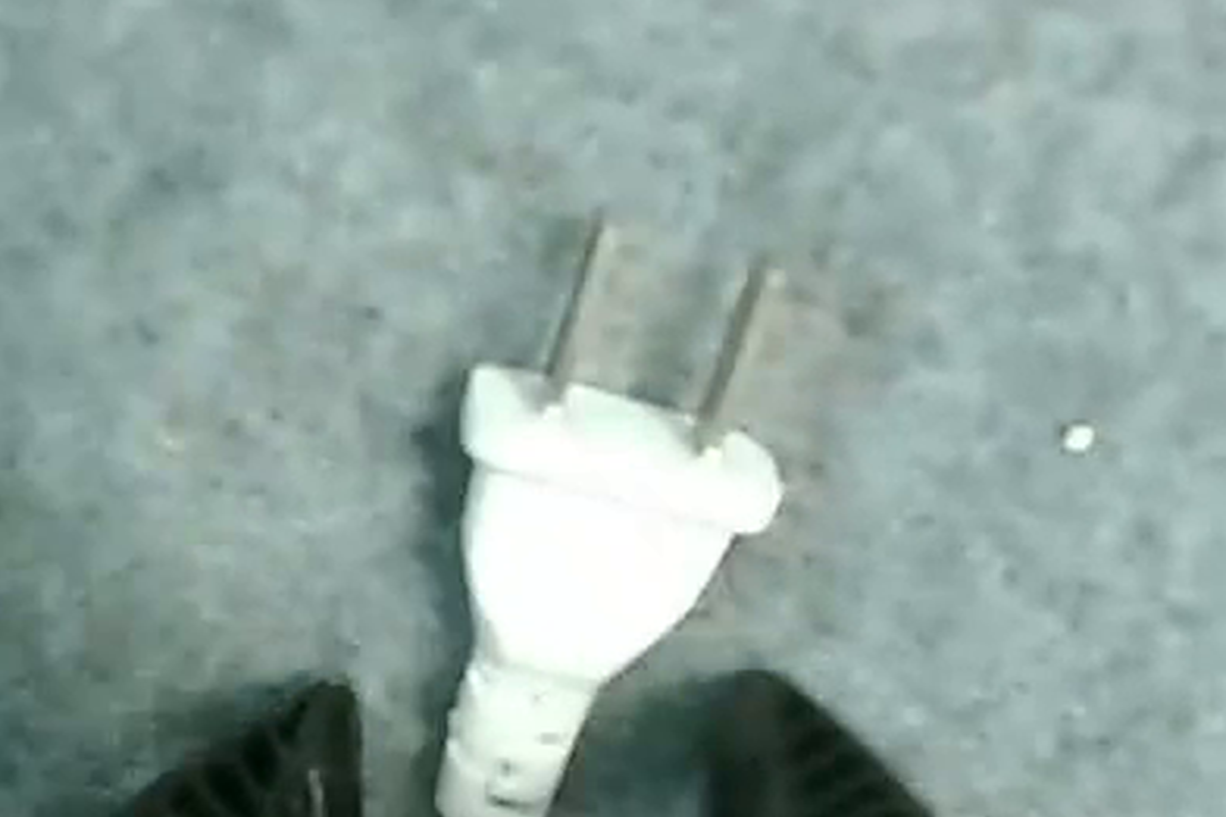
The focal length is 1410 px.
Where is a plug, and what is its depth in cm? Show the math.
Position in the image: (605, 514)
Edge pixels: (465, 527), (730, 545)
Apparent size = √((730 − 465)² + (545 − 527)²) = 266 px
Physical size ≈ 2.2 cm
Distance from the camera = focal length × physical size ÷ apparent size = 1410 × 2.2 ÷ 266 = 11.7 cm
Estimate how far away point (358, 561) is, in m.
0.130
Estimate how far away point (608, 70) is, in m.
0.115
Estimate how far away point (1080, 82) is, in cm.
10.8
